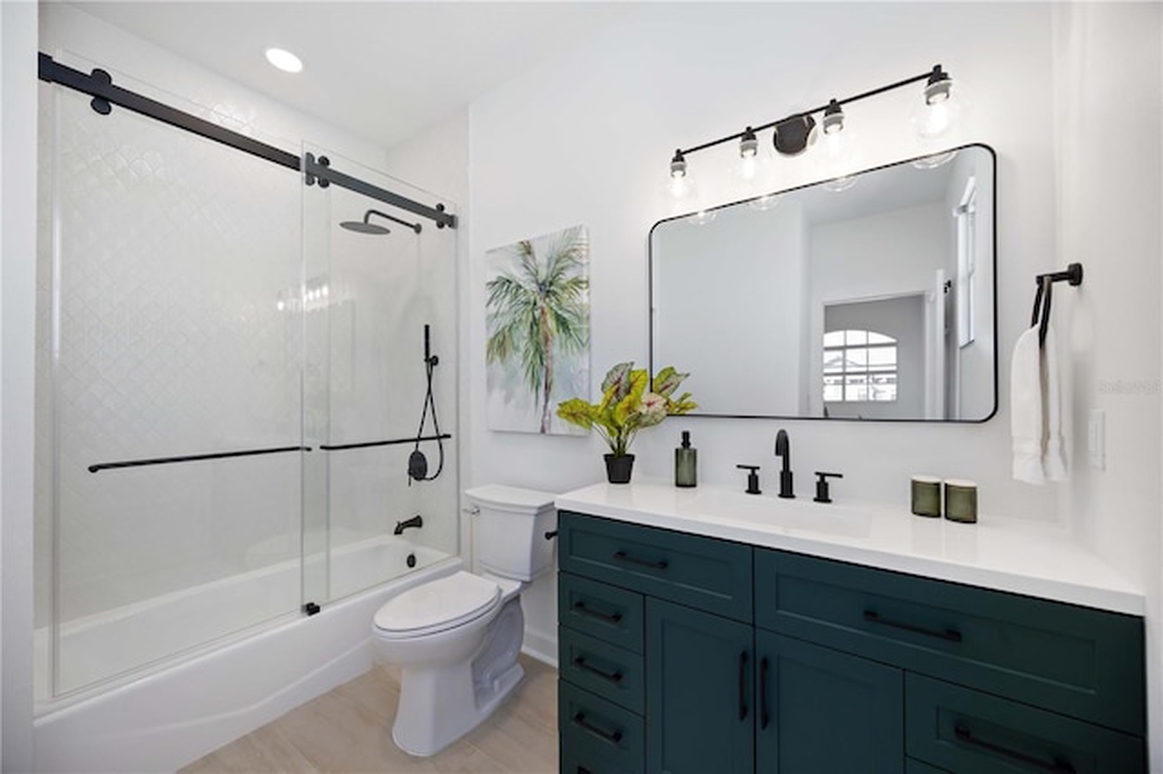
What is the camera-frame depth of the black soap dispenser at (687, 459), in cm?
173.5
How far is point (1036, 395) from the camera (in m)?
1.09
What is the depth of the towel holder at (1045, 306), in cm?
110.1
